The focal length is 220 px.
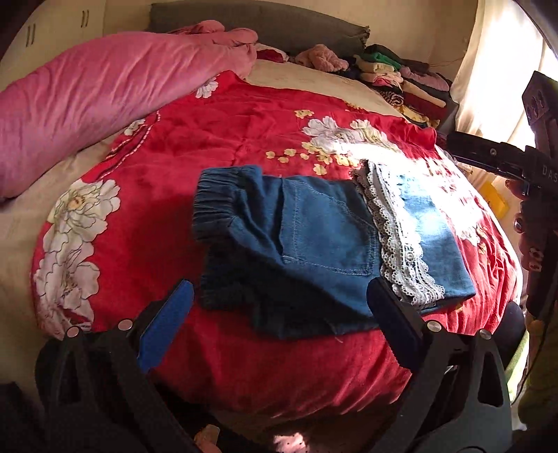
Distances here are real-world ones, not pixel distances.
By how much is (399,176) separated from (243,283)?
285mm

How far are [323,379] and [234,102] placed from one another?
49.9cm

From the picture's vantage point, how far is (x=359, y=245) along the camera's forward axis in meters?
0.210

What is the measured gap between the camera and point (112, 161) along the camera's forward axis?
9.81 inches

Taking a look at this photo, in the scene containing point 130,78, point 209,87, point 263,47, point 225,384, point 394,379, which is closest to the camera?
point 225,384

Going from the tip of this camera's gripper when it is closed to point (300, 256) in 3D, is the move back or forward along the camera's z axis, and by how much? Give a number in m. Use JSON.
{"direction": "forward", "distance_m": 0.038}

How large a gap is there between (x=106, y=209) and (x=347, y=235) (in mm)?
264

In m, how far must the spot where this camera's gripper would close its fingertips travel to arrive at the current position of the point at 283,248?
0.034

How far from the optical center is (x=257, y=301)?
15.4cm

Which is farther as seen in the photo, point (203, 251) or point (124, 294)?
point (203, 251)

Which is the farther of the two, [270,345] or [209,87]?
[209,87]

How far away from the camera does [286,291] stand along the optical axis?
0.152 metres

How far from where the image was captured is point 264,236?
0.500 ft

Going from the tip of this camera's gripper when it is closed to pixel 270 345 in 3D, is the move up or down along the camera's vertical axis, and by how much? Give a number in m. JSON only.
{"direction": "down", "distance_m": 0.064}

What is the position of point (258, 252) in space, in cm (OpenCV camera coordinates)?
(-1.3, 2.0, 14.2)

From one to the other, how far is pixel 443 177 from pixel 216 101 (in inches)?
23.78

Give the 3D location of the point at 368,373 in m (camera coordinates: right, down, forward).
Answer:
(0.087, 0.146, 0.156)

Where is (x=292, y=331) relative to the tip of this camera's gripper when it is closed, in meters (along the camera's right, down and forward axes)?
(0.011, 0.050, 0.022)

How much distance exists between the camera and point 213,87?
0.478 metres

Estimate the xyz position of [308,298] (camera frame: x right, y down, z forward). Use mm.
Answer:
(22, 55, 150)

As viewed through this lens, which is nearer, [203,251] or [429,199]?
[203,251]

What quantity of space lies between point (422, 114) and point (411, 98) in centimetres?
18.7

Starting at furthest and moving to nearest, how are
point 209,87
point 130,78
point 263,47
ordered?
point 263,47, point 209,87, point 130,78

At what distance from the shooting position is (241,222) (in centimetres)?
15.5

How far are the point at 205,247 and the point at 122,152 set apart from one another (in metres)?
0.240

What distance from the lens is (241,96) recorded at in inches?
19.26

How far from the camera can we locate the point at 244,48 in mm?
1010
